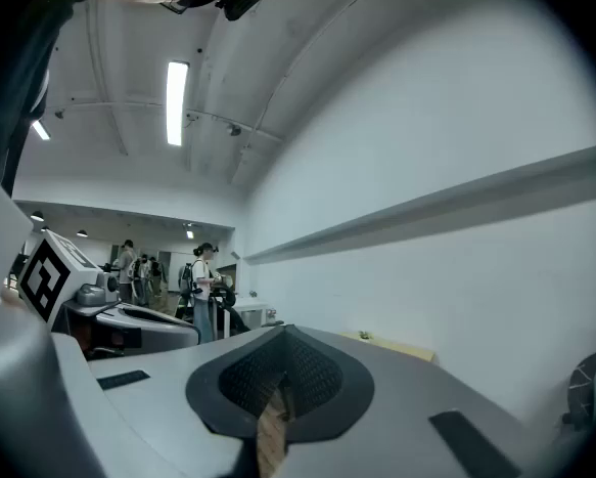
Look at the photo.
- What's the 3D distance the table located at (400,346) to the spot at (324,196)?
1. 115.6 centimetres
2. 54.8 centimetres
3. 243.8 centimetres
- 1
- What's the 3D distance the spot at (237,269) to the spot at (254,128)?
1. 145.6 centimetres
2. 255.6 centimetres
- 2
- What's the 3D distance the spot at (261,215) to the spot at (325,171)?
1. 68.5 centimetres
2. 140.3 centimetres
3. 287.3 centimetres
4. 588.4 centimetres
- 2
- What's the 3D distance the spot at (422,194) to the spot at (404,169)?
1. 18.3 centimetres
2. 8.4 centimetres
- 1
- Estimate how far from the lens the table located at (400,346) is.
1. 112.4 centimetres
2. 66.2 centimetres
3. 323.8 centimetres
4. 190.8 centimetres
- 2
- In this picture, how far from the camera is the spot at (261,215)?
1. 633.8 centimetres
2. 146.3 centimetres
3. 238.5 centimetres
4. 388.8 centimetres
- 3
